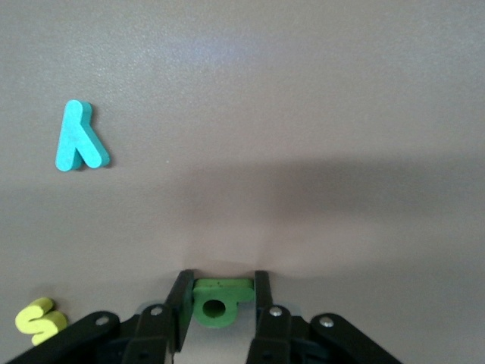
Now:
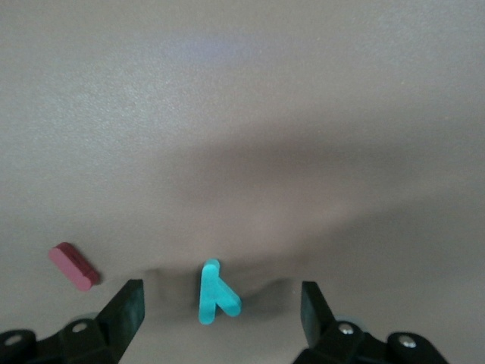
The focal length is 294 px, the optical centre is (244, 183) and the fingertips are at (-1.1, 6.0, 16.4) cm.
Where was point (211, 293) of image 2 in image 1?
[72, 134]
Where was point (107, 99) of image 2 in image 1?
out of view
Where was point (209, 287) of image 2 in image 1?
[70, 125]
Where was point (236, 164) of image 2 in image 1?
out of view
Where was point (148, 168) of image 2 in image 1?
out of view
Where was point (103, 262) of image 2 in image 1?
out of view
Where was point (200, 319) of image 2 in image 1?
[57, 162]
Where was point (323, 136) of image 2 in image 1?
out of view
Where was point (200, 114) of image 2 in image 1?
out of view
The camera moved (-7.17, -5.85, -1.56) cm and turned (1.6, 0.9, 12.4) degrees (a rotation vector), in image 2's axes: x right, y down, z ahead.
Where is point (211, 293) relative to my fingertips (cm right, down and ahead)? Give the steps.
Match in image 1: (72, 134)
Lens distortion: small
Without the rotation = (72, 134) rotated by (-1.6, -0.9, -12.4) degrees = (61, 181)
Disparity in x = 61 − 211 = -150 px
Pixels from centre = 61 − 244 = -183 px
Depth = (focal length × move right − pixels from centre × move ahead) / disparity = (294 × (-7.17) − (-183) × (-1.56)) / (-150) = (-2107.98 − 285.48) / (-150) = -2393.46 / (-150) = 16.0 cm
Right of the camera = (x − centre x) × depth / focal length = (211 − 244) × 16.0 / 294 = -1.8 cm
Down from the camera = (y − centre y) × depth / focal length = (293 − 183) × 16.0 / 294 = 6.0 cm
Offset = (right, down, depth) − fingertips = (-1.8, 6.0, 16.0) − (-1.1, 6.0, 16.4) = (-0.7, 0.0, -0.4) cm
Between the fingers? yes
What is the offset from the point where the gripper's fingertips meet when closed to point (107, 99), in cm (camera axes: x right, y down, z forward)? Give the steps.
Match in image 1: out of view, so can't triangulate
Depth ≈ 14.4 cm
Right of the camera = (x − centre x) × depth / focal length = (107 − 244) × 14.4 / 294 = -6.7 cm
Down from the camera = (y − centre y) × depth / focal length = (99 − 183) × 14.4 / 294 = -4.1 cm
Offset = (right, down, depth) − fingertips = (-6.7, -4.1, 14.4) − (-1.1, 6.0, 16.4) = (-5.6, -10.1, -2.0) cm
Between the fingers? no
